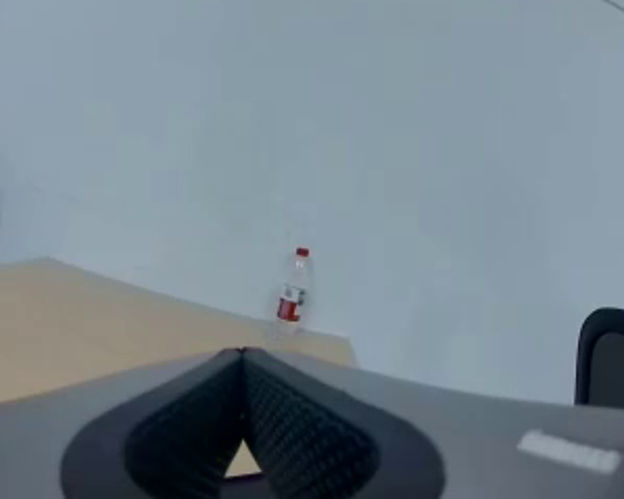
nearer of the spot at pixel x=74, y=199 and the spot at pixel x=21, y=372: the spot at pixel x=21, y=372
Euclidean distance the spot at pixel x=74, y=199 to the spot at pixel x=316, y=241: 81.5 cm
the spot at pixel x=504, y=293 depth (from camera): 96.2 cm
direct distance the spot at pixel x=128, y=42–the spot at pixel x=504, y=293: 148.5 cm
true distance the spot at pixel x=21, y=372 to the spot at pixel x=90, y=17: 119.4 cm
depth of the spot at pixel x=90, y=17: 77.5 cm
estimated depth of the spot at pixel x=316, y=241: 91.2 cm
the spot at pixel x=128, y=42 observed depth: 80.2 cm
